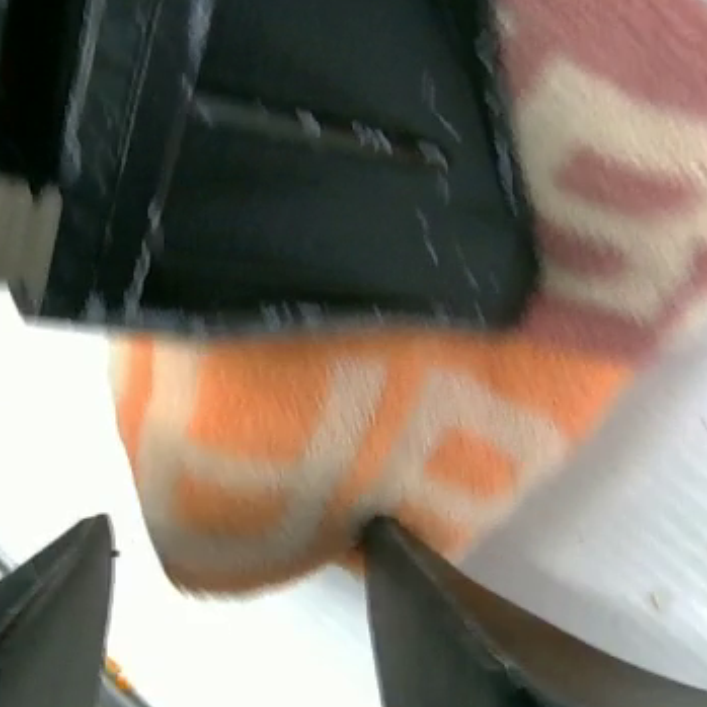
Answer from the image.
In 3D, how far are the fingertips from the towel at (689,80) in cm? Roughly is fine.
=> About 10 centimeters straight-line.
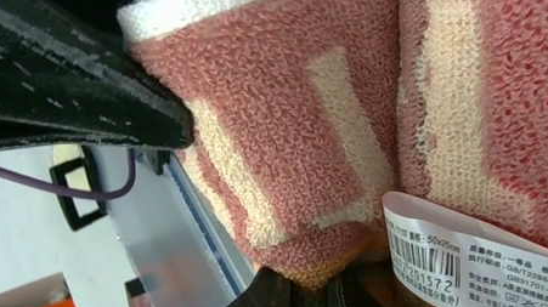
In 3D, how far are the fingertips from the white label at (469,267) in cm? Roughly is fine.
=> About 7 centimeters straight-line.
